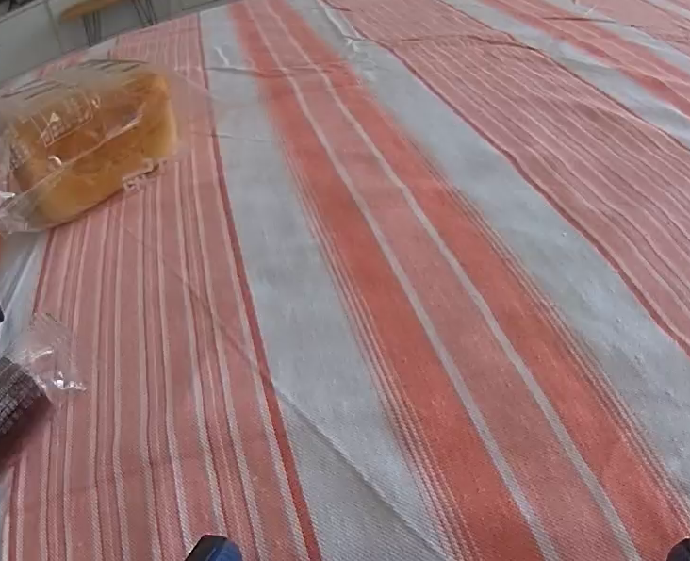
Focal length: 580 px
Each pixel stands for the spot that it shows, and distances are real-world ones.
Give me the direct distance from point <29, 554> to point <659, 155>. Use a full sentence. The distance of point <29, 554> from point <659, 155> is about 26.3 cm.
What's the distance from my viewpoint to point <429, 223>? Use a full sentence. Point <429, 223> lies at roughly 19.4 cm from the camera.
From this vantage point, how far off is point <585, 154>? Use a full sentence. The distance between the lens and point <585, 154> is 21.9 cm.
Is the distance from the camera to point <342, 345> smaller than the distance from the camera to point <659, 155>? yes
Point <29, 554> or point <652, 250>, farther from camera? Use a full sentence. Between point <652, 250> and point <29, 554>, the one that lies farther from the camera is point <652, 250>.
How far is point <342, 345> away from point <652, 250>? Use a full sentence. The straight-line distance between point <342, 345> and point <652, 250> is 10.4 cm.
